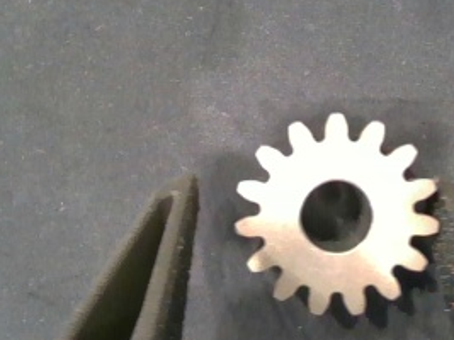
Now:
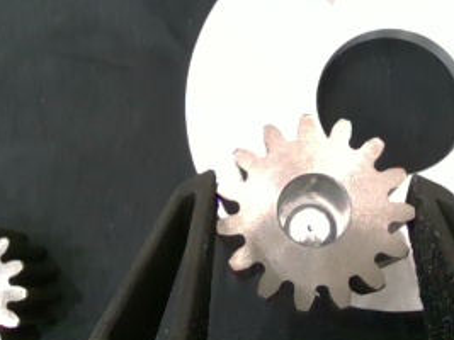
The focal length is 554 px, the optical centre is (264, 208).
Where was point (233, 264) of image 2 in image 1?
on the gripper
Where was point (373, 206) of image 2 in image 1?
moved
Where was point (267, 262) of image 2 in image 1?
moved
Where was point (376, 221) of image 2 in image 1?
moved
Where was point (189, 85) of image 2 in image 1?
out of view
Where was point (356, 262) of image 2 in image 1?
moved
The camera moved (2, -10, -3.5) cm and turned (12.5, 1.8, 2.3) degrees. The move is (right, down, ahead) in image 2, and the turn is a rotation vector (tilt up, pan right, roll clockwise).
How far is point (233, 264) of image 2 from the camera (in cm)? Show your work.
In image 1: it moves with the camera, so can't triangulate
Estimated depth ≈ 11.1 cm
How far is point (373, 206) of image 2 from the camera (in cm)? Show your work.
In image 1: it moved, so can't triangulate
Estimated depth ≈ 11.3 cm
